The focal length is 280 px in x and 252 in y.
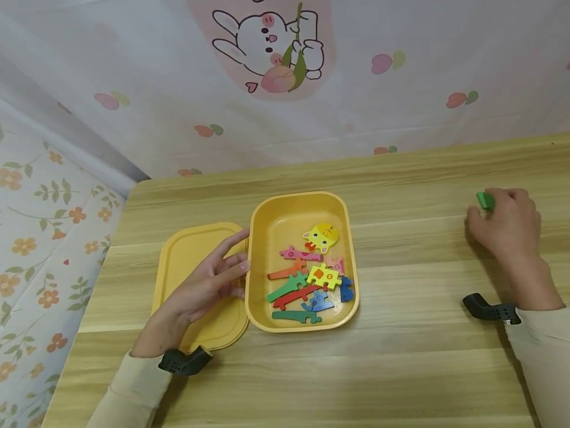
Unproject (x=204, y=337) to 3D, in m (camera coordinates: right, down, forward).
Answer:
(-0.121, 0.210, 0.444)

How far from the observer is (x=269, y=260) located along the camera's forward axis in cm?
49.5

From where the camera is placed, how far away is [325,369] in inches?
15.32

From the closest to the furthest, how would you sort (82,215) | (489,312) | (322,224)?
(489,312), (322,224), (82,215)

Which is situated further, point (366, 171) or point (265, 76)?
point (366, 171)

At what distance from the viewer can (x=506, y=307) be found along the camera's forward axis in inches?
13.08

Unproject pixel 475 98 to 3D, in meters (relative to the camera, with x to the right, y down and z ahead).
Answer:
(0.322, -0.218, 0.439)

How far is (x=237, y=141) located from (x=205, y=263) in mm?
266

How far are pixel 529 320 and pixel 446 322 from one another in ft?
0.335

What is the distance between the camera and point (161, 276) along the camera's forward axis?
1.726 feet

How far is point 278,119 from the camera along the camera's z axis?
0.502 metres

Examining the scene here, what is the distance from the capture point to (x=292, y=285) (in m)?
0.453

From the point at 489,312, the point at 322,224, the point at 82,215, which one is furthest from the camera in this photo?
the point at 82,215

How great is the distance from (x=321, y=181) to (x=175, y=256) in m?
0.319

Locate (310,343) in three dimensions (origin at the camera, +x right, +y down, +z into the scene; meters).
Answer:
(0.039, 0.214, 0.414)

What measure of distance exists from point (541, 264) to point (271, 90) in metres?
0.473

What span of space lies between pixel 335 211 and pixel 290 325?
0.223 meters

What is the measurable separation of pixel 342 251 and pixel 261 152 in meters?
0.277

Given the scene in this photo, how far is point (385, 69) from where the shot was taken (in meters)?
0.404

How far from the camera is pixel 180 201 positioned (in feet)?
2.027

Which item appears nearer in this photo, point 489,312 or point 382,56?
point 489,312

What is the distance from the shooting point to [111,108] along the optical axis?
0.485m
